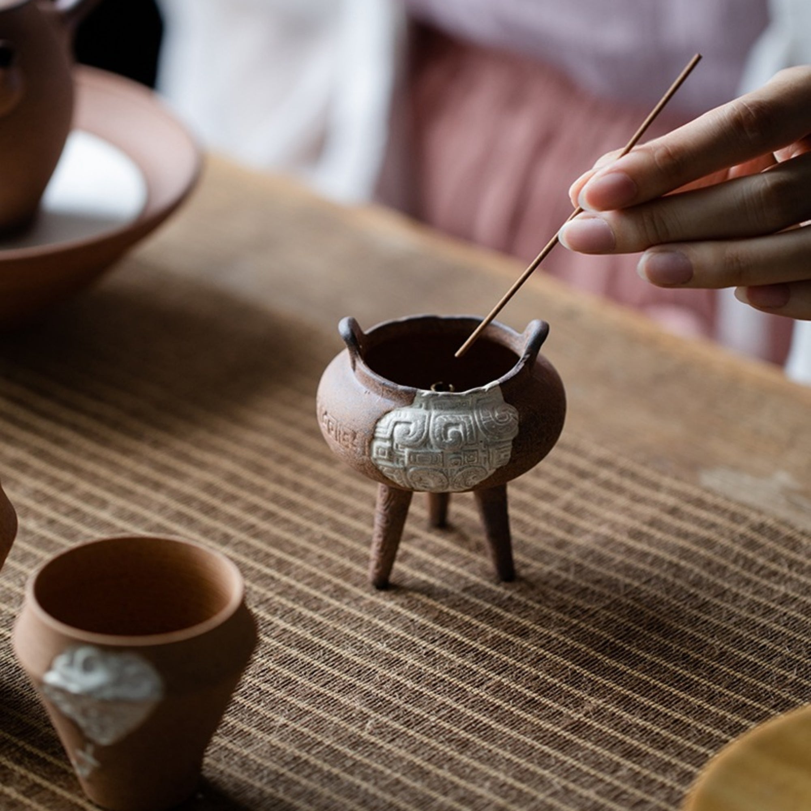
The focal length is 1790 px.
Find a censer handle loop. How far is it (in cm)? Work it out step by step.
Pixel: (352, 338)
Endpoints: (347, 315), (353, 370)
Span in pixels = √((353 − 347)² + (370 − 315)²) = 55 px
True span ≈ 1.6 cm
Depth = focal length × true span ÷ span in pixels = 1790 × 1.6 ÷ 55 = 52.1 cm
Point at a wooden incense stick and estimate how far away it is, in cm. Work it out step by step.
Pixel: (578, 209)
Endpoints: (459, 355), (700, 53)
Span in pixels = √((700 − 459)² + (355 − 53)²) = 386 px
True span ≈ 10.9 cm
Depth = focal length × true span ÷ span in pixels = 1790 × 10.9 ÷ 386 = 50.5 cm
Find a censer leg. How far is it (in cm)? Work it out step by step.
Pixel: (387, 531)
Endpoints: (376, 588), (395, 487)
Span in pixels = √((395 − 376)² + (588 − 487)²) = 103 px
True span ≈ 3.1 cm
Depth = focal length × true span ÷ span in pixels = 1790 × 3.1 ÷ 103 = 53.9 cm
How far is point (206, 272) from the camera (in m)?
0.731
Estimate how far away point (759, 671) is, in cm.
51.9
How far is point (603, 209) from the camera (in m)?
0.513
